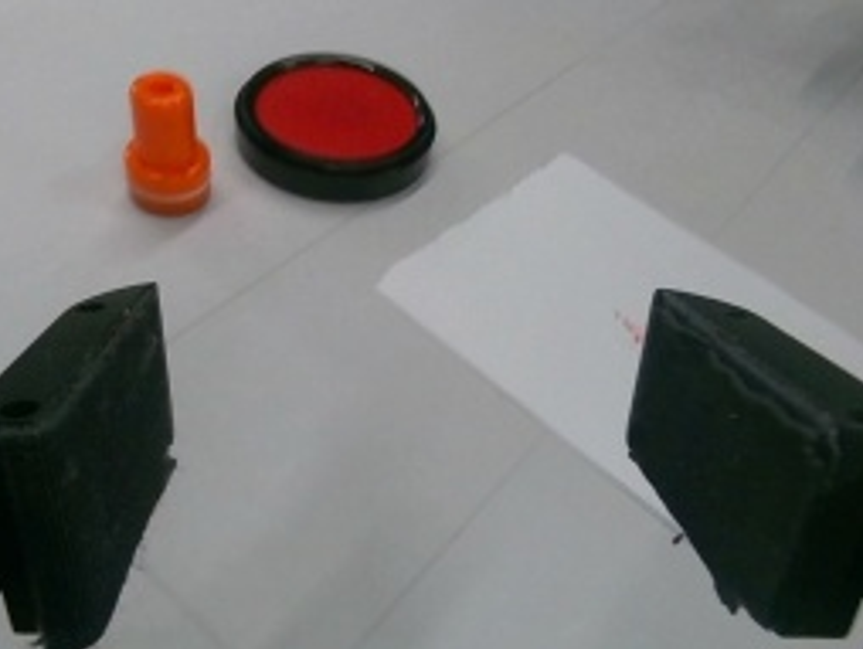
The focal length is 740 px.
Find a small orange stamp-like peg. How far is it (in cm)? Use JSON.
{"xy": [164, 158], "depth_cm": 21.4}
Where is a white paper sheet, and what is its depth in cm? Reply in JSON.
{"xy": [531, 283], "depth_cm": 22.9}
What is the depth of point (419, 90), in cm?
26.2
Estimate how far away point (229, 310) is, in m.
0.209
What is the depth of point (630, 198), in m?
0.261
